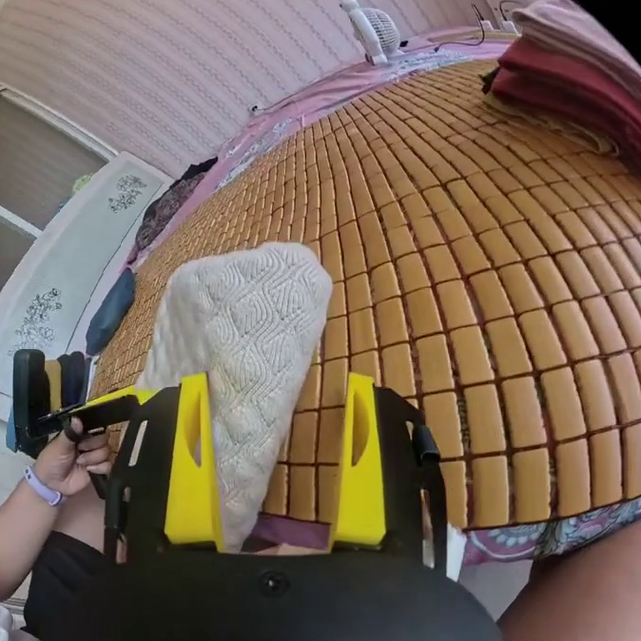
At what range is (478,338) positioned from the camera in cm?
16.7

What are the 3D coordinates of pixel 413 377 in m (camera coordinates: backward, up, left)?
(-0.177, -0.036, -0.064)

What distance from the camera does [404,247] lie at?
0.24 meters

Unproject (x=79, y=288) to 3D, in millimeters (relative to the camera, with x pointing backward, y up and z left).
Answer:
(-1041, 233, 1236)

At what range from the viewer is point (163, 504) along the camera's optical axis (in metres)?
0.05

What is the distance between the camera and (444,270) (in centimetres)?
20.9

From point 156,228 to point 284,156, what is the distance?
3.067 feet

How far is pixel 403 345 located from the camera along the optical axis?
0.636 ft

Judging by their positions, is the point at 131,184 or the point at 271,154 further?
the point at 131,184

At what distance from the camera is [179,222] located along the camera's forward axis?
960 millimetres

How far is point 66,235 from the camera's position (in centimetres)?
104.6

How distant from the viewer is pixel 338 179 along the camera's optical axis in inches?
15.45

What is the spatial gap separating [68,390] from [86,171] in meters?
1.84

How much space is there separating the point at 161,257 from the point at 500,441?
1.00m

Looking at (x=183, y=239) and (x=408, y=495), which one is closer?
(x=408, y=495)

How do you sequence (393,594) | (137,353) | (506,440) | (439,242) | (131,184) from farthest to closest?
1. (131,184)
2. (137,353)
3. (439,242)
4. (506,440)
5. (393,594)

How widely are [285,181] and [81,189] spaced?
167.6 cm

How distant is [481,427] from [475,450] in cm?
1.4

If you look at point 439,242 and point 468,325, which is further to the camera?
point 439,242

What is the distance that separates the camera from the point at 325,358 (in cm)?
22.4

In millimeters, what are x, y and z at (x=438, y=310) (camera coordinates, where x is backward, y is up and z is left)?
(-194, 10, -88)

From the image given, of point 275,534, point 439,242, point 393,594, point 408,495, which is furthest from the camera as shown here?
point 439,242

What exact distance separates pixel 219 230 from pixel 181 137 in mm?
1738
